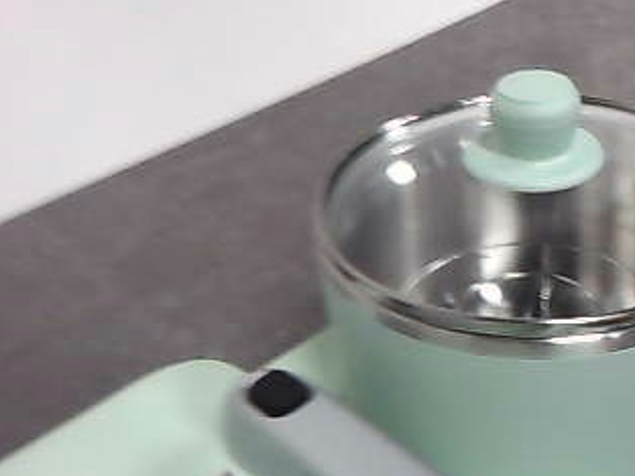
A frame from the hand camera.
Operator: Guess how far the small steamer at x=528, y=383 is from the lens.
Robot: ~275 mm
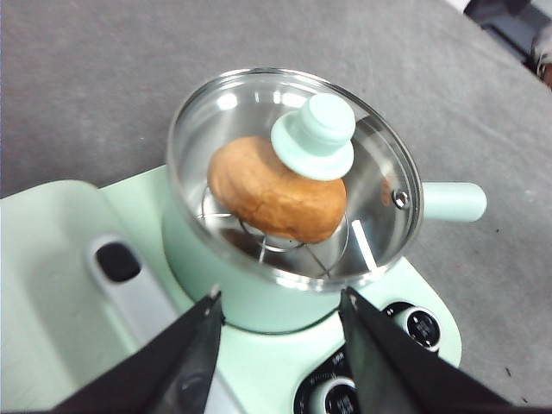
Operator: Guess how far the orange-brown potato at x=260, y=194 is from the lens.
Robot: ~232 mm
